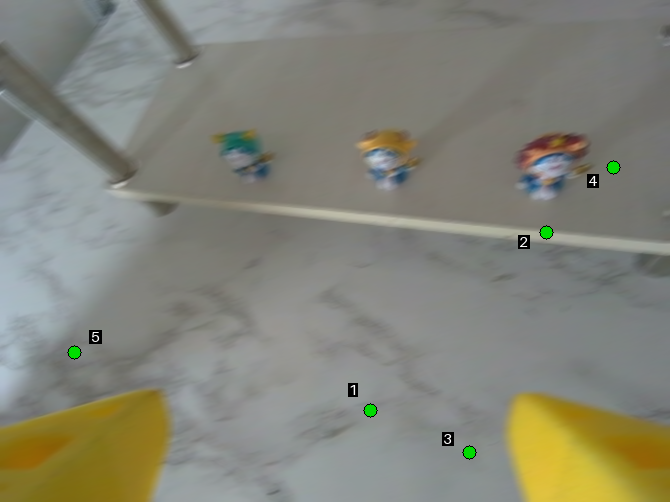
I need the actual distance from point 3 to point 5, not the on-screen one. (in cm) Around 37.5 centimeters.
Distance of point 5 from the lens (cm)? Estimated at 40.7 centimeters.
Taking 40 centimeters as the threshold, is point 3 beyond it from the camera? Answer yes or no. no
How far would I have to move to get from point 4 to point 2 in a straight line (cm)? Straight line: 6.5 centimeters.
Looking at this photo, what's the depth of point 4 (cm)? About 27.4 centimeters from the camera.
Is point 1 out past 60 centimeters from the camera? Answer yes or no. no
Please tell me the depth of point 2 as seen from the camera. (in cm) The camera is 26.9 centimeters from point 2.
